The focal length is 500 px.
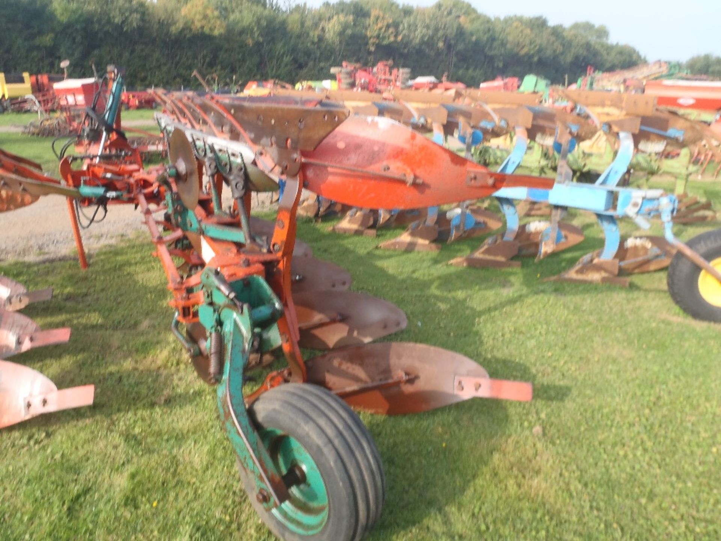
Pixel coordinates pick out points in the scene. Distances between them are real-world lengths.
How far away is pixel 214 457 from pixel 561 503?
1664 millimetres

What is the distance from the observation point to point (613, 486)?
7.76ft

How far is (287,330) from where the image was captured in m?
2.30

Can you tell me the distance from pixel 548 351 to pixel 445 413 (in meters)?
1.12

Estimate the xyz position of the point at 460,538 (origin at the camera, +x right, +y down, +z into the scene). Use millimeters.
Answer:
(418, 1115, 2096)

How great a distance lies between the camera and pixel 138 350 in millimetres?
3557

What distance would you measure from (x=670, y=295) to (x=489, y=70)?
6111cm

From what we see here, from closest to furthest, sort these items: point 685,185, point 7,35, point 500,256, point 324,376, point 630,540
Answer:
point 630,540
point 324,376
point 500,256
point 685,185
point 7,35

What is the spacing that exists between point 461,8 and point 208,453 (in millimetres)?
81367

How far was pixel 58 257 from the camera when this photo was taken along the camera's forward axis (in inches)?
212

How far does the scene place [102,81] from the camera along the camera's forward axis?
15.7 ft

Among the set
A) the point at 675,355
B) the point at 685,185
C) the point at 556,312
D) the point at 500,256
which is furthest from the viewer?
the point at 685,185

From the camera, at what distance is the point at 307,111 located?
6.58ft

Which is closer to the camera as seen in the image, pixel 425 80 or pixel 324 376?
pixel 324 376

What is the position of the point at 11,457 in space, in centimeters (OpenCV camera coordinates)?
(-177, 95, 255)

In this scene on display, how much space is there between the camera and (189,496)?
230 cm

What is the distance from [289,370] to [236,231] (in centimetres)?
79

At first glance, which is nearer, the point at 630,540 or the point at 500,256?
the point at 630,540

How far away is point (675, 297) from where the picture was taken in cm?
400

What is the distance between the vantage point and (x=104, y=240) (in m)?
6.04

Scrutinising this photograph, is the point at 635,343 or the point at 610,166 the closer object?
the point at 635,343

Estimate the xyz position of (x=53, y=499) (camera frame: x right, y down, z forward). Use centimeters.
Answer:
(-140, 104, 230)

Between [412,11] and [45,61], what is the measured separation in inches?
1642
